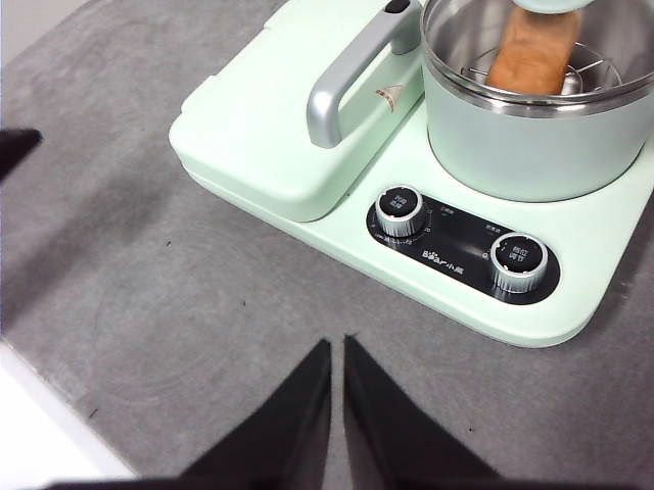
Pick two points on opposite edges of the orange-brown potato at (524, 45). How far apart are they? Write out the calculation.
Physical span: about 4.4 cm
Opposite edges: (500, 37), (568, 60)
Apparent span = sqrt((568 - 500)^2 + (60 - 37)^2) = 72 px
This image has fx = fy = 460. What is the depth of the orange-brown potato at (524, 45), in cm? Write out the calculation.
Distance = focal length * physical span / apparent span = 460 * 4.4 / 72 = 28.1 cm
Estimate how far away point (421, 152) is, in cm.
36.0
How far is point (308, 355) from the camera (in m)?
0.110
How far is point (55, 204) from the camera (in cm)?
50.7
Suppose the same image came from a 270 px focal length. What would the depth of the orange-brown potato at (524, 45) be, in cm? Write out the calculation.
Distance = focal length * physical span / apparent span = 270 * 4.4 / 72 = 16.5 cm
